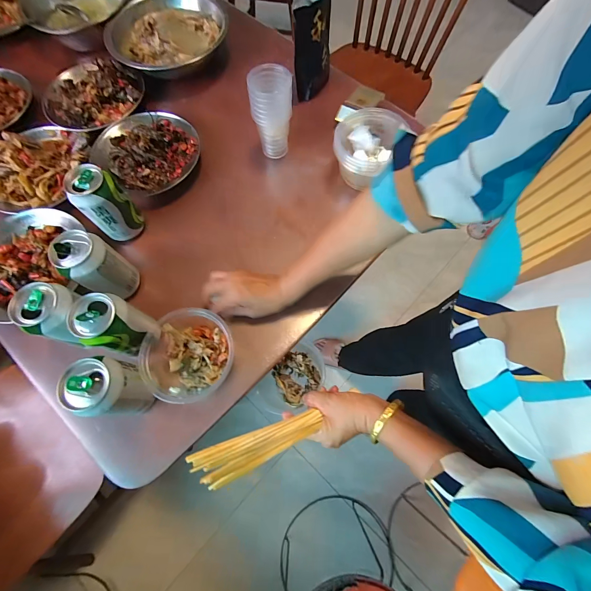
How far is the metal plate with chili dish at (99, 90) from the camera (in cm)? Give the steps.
Edge pixels: (44, 94), (144, 94)
True size ≈ 19.4 cm
Apparent size = 144 - 44 = 100 px
Focal length ≈ 300 px
Distance = focal length · true size / apparent size = 300 · 19.4 / 100 = 58.2 cm
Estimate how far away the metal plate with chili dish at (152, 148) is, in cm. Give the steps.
Edge pixels: (90, 153), (200, 153)
True size ≈ 20.0 cm
Apparent size = 200 - 90 = 110 px
Distance = focal length · true size / apparent size = 300 · 20.0 / 110 = 54.5 cm
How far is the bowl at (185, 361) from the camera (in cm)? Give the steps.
Edge pixels: (183, 308), (183, 404)
True size ≈ 13.0 cm
Apparent size = 404 - 308 = 96 px
Distance = focal length · true size / apparent size = 300 · 13.0 / 96 = 40.6 cm
